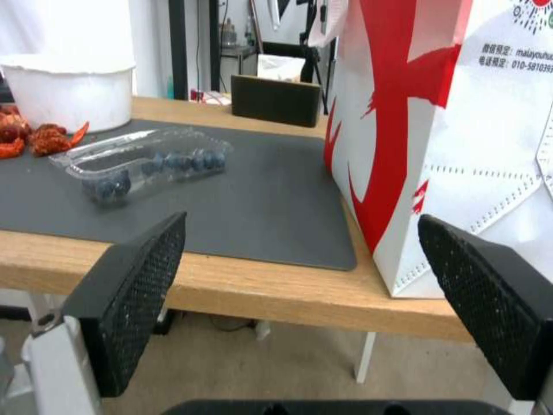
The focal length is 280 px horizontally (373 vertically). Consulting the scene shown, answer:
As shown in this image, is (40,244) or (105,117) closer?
(40,244)

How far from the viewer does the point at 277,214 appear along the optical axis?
13.66 inches

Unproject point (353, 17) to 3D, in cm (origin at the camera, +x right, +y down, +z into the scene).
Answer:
(8.5, -15.9, 30.2)

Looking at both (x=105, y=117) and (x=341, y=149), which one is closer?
(x=341, y=149)

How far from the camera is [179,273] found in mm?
246

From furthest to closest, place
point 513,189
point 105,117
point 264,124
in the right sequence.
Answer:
1. point 264,124
2. point 105,117
3. point 513,189

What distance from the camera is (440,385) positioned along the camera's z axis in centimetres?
116.1

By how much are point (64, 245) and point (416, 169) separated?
12.80 inches

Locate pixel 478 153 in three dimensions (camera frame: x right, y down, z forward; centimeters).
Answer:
(14.0, -3.0, 19.0)

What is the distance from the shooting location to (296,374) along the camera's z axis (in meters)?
1.133

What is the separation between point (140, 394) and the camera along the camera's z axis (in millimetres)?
1021

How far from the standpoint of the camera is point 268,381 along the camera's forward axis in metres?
1.101

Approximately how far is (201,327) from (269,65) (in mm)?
918

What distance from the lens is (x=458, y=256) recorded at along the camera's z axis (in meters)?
0.093

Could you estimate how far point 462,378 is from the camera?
3.924ft

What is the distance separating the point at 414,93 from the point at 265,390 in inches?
41.90

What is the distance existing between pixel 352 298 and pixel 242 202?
185 millimetres

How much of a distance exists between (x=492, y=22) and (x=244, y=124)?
1.830 feet

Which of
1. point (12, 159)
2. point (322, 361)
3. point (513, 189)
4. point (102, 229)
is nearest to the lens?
point (513, 189)

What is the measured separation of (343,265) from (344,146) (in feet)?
0.407

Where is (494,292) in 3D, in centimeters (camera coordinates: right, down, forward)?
(6.2, 1.7, 7.8)

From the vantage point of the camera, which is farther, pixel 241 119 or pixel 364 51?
pixel 241 119

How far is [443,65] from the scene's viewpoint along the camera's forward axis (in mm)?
175
